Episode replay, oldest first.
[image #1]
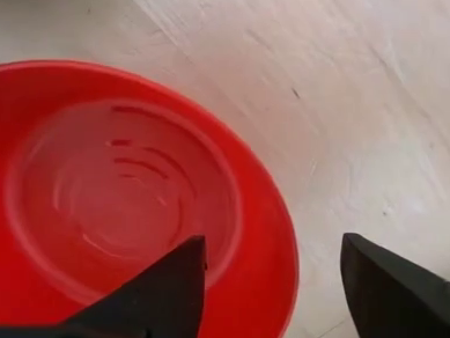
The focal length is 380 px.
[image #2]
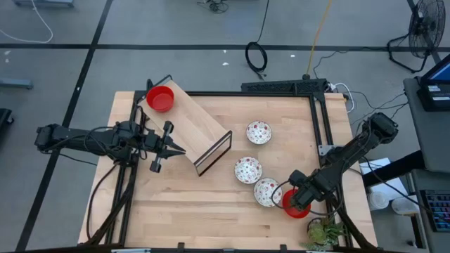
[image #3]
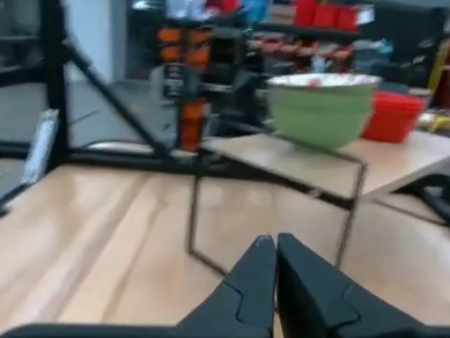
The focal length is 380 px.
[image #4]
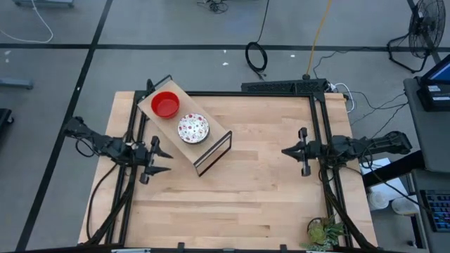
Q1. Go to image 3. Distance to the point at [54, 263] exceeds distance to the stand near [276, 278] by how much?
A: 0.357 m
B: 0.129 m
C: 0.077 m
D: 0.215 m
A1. A

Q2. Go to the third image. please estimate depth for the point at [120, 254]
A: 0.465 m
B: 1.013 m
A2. A

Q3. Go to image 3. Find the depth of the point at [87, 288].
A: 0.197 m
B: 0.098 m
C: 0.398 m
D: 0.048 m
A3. C

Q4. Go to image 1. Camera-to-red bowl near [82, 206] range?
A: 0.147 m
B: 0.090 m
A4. A

